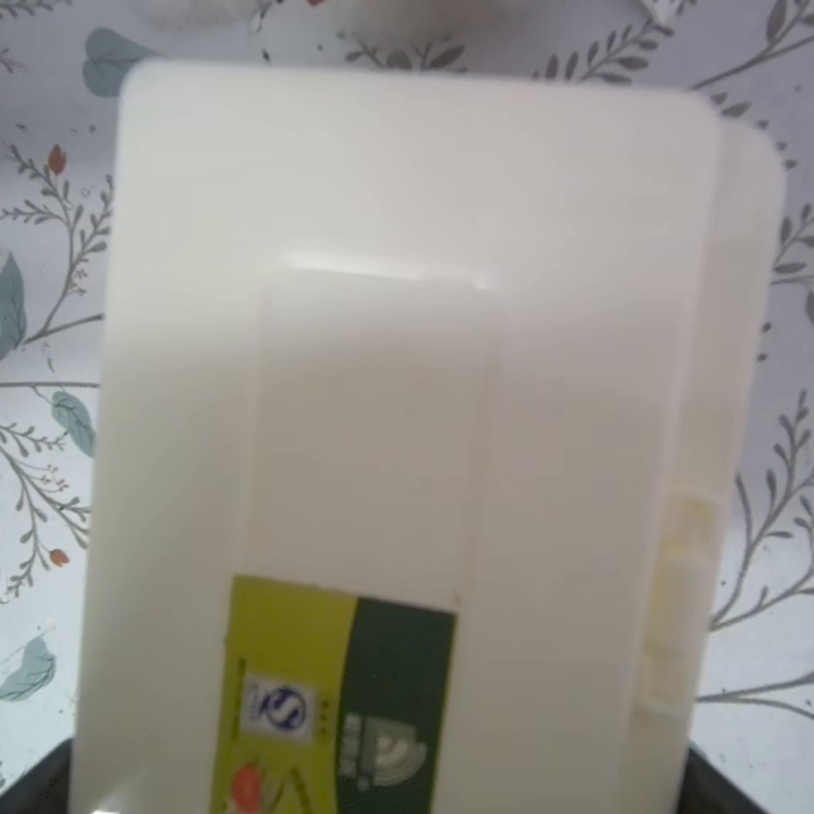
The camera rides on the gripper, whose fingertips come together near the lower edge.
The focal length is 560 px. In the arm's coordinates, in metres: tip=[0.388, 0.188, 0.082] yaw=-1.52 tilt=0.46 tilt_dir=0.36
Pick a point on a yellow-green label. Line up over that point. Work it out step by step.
Yellow-green label: pixel (337, 666)
Spot straight below the gripper: (375, 774)
Error right in the image ≈ -0.004 m
Error up in the image ≈ 0.022 m
Image right, in the arm's axes = (cos(yaw), sin(yaw)) = (cos(-1.52), sin(-1.52)) = (0.051, -0.999)
Image up, in the arm's axes = (-sin(yaw), cos(yaw)) = (0.999, 0.051)
Move = error right × image right + error up × image up = -0.004 × (0.051, -0.999) + 0.022 × (0.999, 0.051) = (0.022, 0.005) m
Target = tip + move = (0.388, 0.188) + (0.022, 0.005) = (0.410, 0.193) m
Length of the move = √(0.022² + 0.005²) = 0.023 m
Lined up before the move (within 0.02 m)? 0.023 ≥ 0.02, so no
